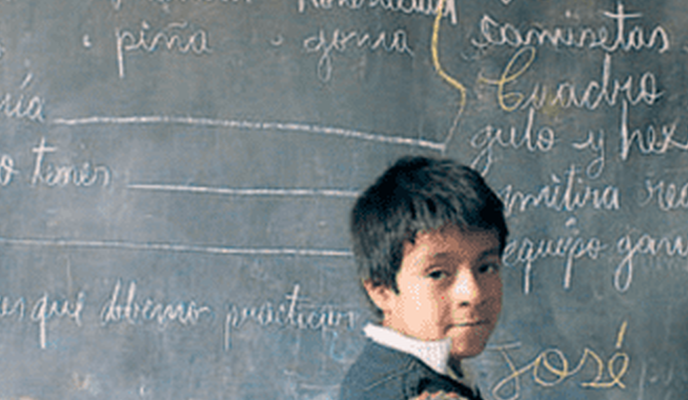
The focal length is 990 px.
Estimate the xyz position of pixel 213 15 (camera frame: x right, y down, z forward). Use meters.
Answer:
(-0.28, -0.40, 2.16)

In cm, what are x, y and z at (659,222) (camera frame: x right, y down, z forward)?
(67, 5, 204)

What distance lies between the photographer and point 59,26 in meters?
2.19

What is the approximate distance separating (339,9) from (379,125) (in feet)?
0.87

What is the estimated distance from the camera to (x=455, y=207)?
4.74ft

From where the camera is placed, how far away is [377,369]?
1.39 meters

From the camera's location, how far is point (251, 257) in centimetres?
214

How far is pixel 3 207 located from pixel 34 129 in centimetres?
18

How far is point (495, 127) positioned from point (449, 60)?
175 millimetres

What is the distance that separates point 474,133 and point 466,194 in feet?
2.12

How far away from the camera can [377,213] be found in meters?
1.50

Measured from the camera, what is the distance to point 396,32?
2108mm

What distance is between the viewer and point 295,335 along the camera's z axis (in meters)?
2.13

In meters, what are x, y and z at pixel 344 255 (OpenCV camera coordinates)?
(0.00, 0.12, 2.11)

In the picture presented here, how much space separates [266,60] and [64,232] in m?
0.57

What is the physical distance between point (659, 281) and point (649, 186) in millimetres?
200

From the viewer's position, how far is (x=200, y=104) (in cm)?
215

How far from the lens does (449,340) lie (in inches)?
56.2
